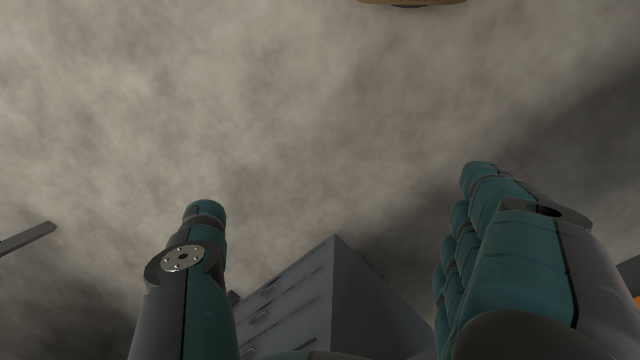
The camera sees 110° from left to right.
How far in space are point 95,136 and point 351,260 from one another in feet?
4.851

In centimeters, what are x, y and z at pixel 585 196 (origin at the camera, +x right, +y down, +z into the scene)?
(128.0, 8.0, 110.0)

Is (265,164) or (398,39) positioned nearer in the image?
(398,39)

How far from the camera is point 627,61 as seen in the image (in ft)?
2.937

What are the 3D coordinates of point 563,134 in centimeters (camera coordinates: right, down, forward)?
(107.7, -20.1, 100.9)

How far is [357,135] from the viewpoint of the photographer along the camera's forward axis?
1.085 m

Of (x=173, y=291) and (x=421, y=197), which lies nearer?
(x=173, y=291)

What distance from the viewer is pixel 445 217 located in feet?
3.939

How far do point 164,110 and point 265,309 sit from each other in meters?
1.094

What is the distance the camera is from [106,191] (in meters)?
1.318

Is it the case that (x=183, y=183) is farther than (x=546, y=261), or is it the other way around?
(x=183, y=183)

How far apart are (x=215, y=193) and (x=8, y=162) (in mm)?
1213

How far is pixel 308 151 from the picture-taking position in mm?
1133

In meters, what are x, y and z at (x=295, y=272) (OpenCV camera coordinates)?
(-0.127, 0.479, 1.181)

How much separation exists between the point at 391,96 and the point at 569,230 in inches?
41.29

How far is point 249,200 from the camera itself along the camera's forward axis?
4.138 ft

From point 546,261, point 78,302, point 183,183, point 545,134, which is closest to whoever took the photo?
point 546,261

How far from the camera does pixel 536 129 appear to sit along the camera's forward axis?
101.1 cm

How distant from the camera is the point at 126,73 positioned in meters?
1.070

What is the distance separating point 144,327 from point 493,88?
127.1 centimetres

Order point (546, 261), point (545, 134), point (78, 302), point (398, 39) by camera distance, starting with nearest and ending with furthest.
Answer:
point (546, 261), point (398, 39), point (545, 134), point (78, 302)

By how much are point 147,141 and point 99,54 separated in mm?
418

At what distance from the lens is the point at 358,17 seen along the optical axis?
36.06 inches
